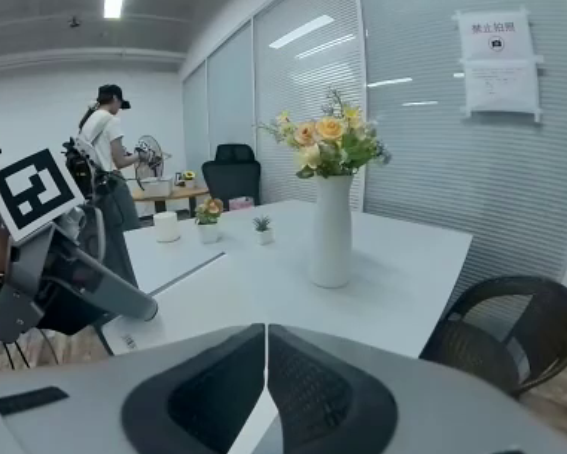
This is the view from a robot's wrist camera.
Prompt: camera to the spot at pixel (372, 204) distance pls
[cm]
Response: 125.2 cm from the camera.

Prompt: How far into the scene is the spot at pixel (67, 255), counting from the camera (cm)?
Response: 13.9 cm or so.

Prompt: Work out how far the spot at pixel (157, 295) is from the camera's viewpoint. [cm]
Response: The spot at pixel (157, 295) sits about 22.1 cm away.

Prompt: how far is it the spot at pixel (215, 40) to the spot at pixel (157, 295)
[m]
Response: The distance is about 3.044 m.

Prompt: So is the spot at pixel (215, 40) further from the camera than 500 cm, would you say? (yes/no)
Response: No.

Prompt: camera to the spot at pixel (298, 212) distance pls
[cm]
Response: The camera is 110.8 cm from the spot at pixel (298, 212).

